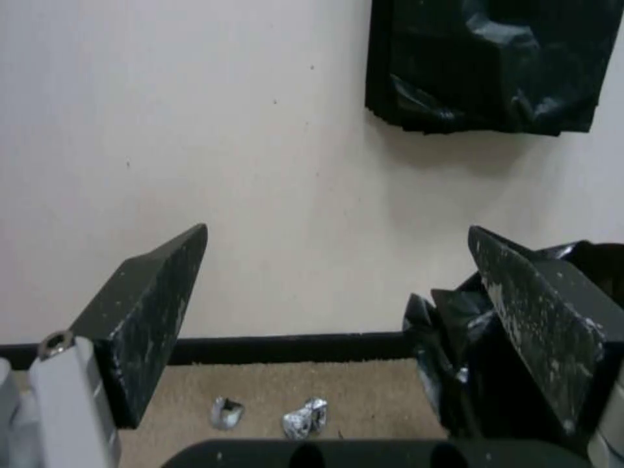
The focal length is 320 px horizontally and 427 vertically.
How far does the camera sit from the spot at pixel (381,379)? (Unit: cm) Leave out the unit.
68.9

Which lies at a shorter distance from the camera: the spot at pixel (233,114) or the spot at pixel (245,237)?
spot at pixel (233,114)

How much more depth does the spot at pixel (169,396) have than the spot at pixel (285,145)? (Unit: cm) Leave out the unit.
11.3

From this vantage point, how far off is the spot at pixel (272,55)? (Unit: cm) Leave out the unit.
50.6

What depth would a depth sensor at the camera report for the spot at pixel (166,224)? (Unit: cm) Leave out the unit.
61.0

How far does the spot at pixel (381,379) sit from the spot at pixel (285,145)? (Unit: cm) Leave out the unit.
42.5

